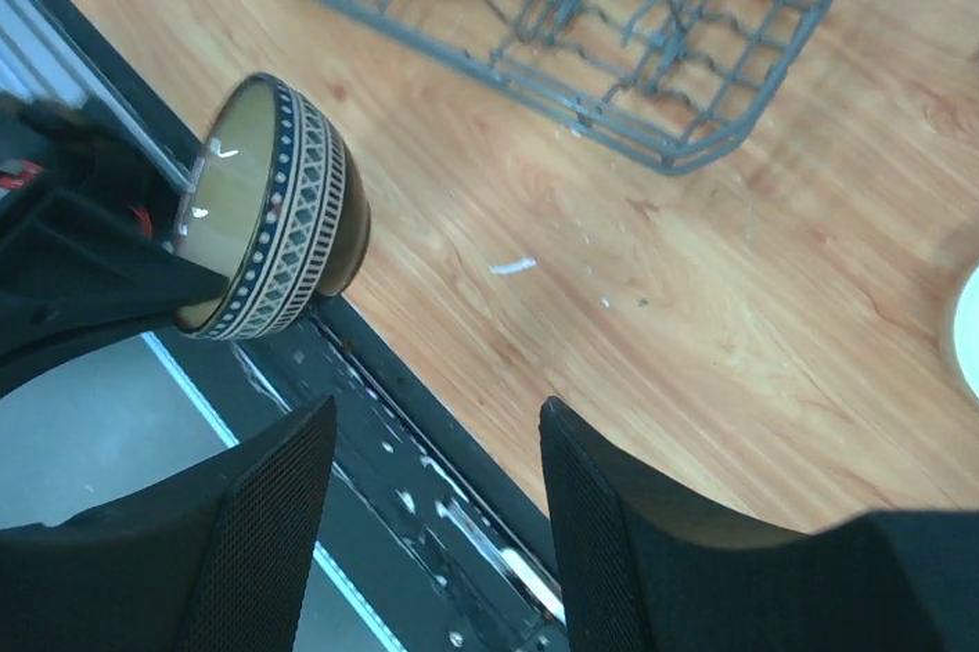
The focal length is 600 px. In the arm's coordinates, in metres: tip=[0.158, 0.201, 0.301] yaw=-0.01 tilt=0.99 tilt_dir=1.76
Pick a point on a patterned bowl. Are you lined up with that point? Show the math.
Patterned bowl: at (272, 227)
Where the gripper would land, going straight down: (568, 393)
Error right in the image ~ -0.077 m
Error up in the image ~ 0.061 m
Image right, in the arm's axes = (cos(yaw), sin(yaw)) = (cos(-0.01), sin(-0.01)) = (1.000, -0.010)
Image up, in the arm's axes = (-sin(yaw), cos(yaw)) = (0.010, 1.000)
Move = error right * image right + error up * image up = -0.077 * (1.000, -0.010) + 0.061 * (0.010, 1.000) = (-0.076, 0.062) m
Target = tip + move = (0.158, 0.201) + (-0.076, 0.062) = (0.082, 0.263) m
Length of the move = sqrt((-0.076)**2 + 0.062**2) = 0.098 m
Lined up (within 0.02 m)? 0.098 >= 0.02, so no
